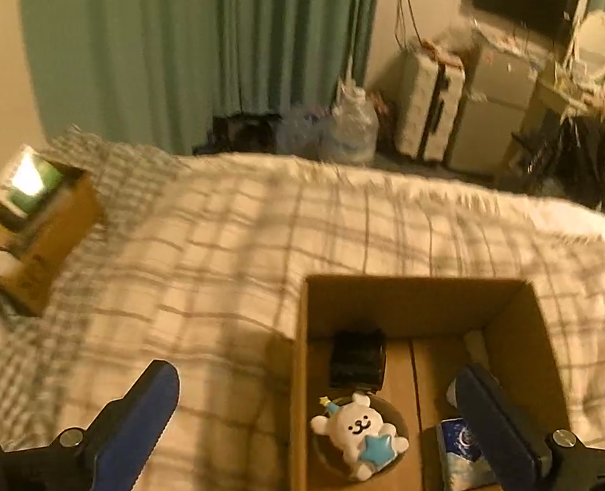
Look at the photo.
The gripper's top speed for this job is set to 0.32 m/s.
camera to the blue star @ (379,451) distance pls 0.222 m
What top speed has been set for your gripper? 0.32 m/s
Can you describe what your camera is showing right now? A cardboard box with a white bear figure and a few other items inside sits on a checked bed cover, with a green curtain and a cluttered floor area behind it.
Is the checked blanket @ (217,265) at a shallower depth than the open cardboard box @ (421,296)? No
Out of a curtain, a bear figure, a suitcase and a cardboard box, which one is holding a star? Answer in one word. Bear
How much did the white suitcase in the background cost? I can't tell from the image.
